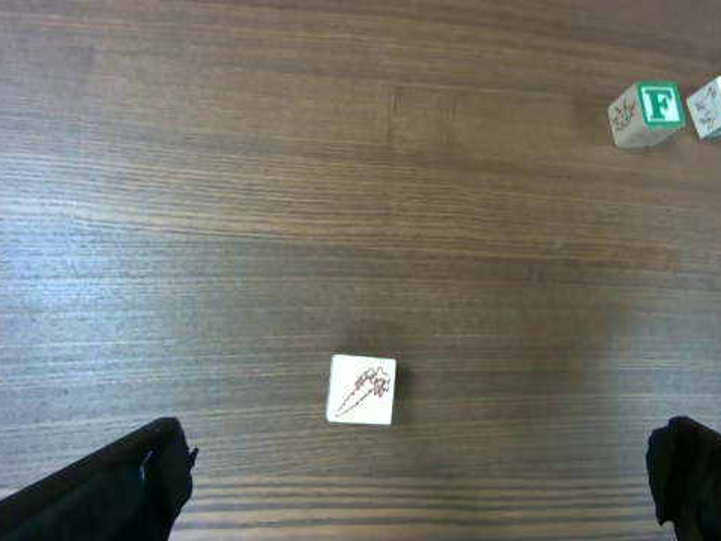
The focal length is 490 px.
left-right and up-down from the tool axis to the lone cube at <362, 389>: 3cm left; 7cm down
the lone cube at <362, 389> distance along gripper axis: 11cm
